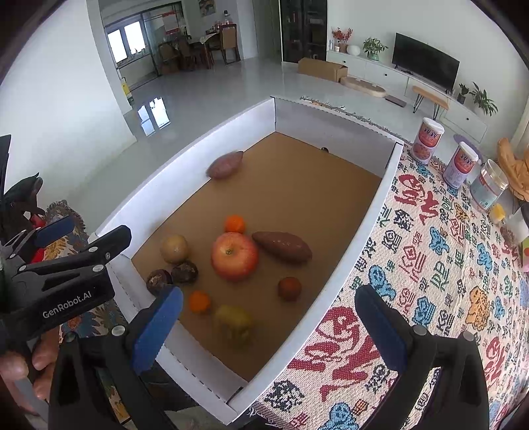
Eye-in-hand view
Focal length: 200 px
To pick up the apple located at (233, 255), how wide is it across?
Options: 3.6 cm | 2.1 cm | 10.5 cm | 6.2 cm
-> 6.2 cm
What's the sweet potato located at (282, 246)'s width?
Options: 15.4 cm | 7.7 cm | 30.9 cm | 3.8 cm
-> 3.8 cm
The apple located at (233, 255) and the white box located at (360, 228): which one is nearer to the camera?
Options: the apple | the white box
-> the white box
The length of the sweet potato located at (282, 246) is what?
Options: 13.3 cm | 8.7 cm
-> 8.7 cm
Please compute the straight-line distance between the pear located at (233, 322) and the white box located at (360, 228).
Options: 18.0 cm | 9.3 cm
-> 18.0 cm
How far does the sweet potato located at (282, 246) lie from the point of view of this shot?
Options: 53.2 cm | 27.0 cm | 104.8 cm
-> 27.0 cm
